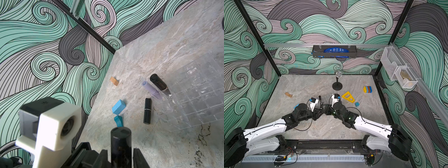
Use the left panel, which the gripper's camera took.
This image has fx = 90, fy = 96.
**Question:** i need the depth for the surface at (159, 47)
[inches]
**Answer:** 13.7 inches

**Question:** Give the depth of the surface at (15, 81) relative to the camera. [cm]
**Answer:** 47.5 centimetres

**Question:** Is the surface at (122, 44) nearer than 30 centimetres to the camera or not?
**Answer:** Nope

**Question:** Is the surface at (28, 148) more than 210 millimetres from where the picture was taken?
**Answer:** Nope

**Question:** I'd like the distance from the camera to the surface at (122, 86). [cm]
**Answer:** 44.5 centimetres

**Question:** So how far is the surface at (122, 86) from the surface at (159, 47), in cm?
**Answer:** 21.5 centimetres

